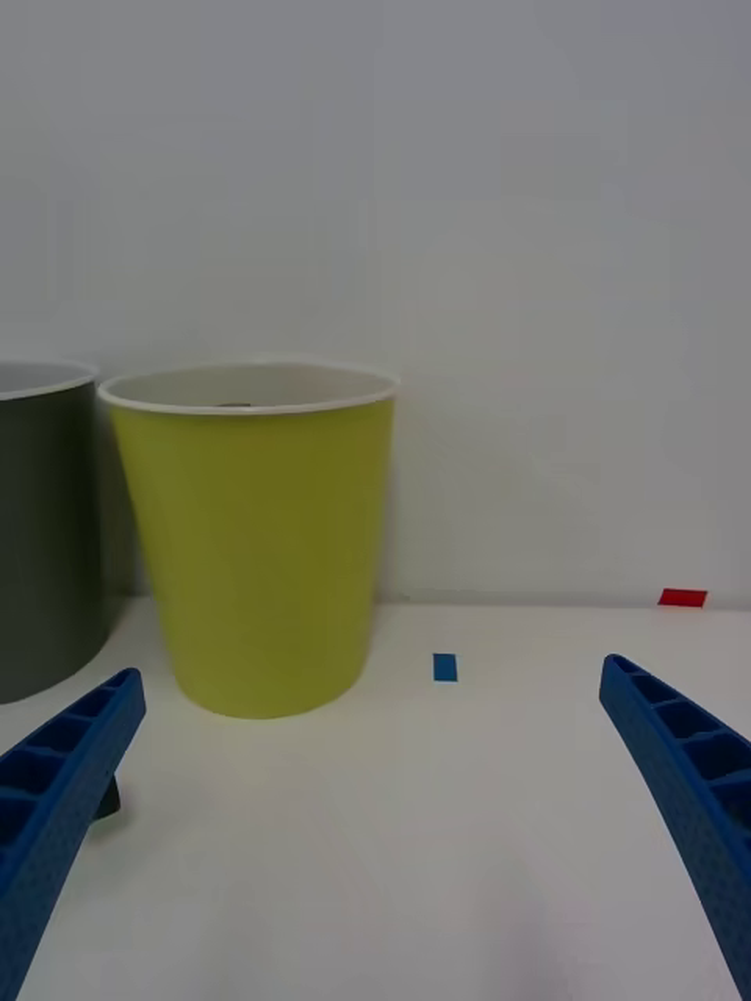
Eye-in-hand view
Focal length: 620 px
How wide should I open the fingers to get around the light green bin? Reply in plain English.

The light green bin measures 6.5 in across.

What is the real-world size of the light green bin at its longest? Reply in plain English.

The real-world length of the light green bin comes to approximately 10.8 in.

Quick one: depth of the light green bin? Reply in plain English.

The image puts the light green bin at a depth of 14.8 in.

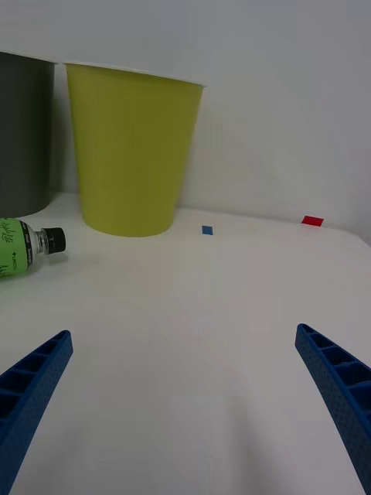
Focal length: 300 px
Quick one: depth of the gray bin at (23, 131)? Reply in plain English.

The image puts the gray bin at (23, 131) at a depth of 17.0 in.

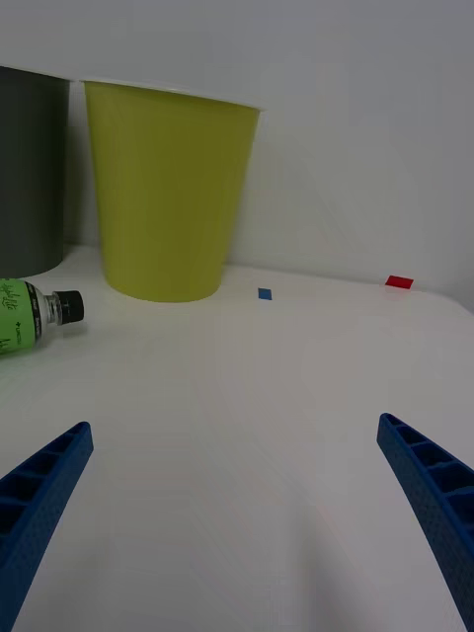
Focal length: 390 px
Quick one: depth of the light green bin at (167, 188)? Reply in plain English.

The image puts the light green bin at (167, 188) at a depth of 16.0 in.

